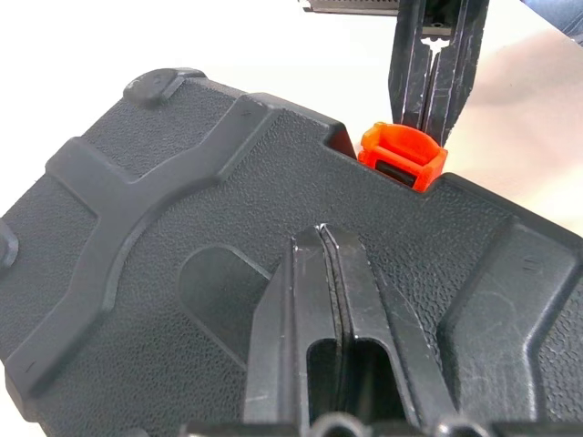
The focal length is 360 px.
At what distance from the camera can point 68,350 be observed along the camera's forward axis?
0.107 meters

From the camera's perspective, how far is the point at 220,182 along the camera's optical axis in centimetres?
11.3

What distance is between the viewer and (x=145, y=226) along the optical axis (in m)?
0.113

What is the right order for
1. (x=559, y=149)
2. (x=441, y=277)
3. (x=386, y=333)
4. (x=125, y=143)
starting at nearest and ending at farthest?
(x=386, y=333), (x=441, y=277), (x=125, y=143), (x=559, y=149)

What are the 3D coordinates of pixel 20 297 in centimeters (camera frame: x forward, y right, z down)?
(12.5, -9.4, 2.7)

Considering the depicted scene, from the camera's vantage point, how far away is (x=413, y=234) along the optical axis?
3.81 inches

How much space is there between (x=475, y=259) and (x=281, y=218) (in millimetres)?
52

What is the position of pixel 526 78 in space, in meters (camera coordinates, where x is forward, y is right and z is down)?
(0.175, 0.115, -0.069)

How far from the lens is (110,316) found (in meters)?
0.104

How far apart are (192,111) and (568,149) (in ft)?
0.518

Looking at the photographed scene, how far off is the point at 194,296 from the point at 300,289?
0.043m

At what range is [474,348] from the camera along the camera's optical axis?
80 millimetres

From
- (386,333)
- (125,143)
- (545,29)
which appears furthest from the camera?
(545,29)

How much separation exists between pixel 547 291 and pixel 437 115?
7.3 cm

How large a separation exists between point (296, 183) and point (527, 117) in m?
0.127

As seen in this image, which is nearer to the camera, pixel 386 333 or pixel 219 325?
pixel 386 333

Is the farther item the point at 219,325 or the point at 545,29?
the point at 545,29

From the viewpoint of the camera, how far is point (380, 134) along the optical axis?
0.127 metres

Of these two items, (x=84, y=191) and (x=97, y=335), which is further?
(x=84, y=191)

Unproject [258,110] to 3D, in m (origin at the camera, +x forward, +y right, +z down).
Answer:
(0.122, -0.011, -0.037)

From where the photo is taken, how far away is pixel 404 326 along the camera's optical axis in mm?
65

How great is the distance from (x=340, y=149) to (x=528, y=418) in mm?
84

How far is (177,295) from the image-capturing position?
0.330ft
